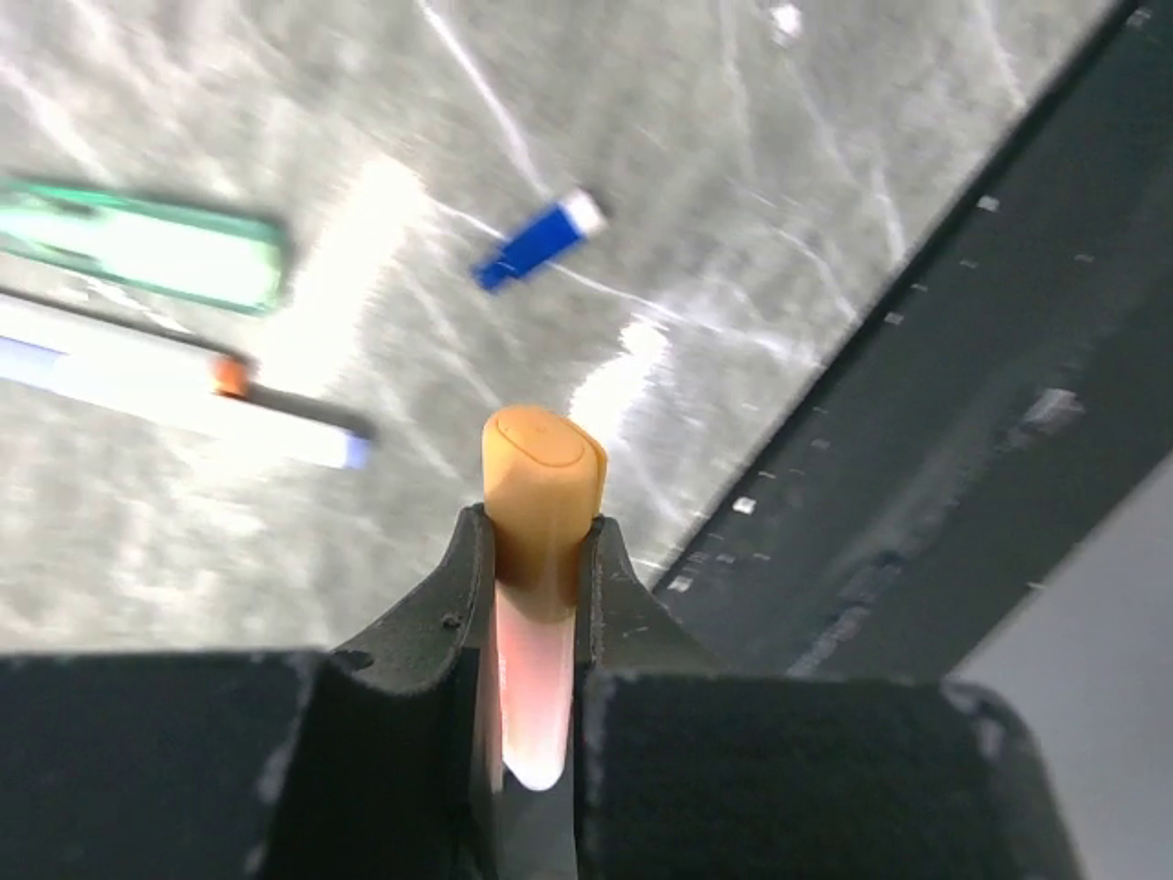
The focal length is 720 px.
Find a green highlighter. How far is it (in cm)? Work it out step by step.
Position in the image: (197, 255)
Edge pixels: (131, 284), (147, 201)
Apparent size = √((147 − 131)² + (284 − 201)²) = 85 px
Actual size ≈ 2.5 cm
Distance = focal length × actual size ÷ apparent size = 720 × 2.5 ÷ 85 = 21.2 cm
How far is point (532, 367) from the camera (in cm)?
23.4
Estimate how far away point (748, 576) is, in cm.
26.5
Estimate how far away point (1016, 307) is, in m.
0.23
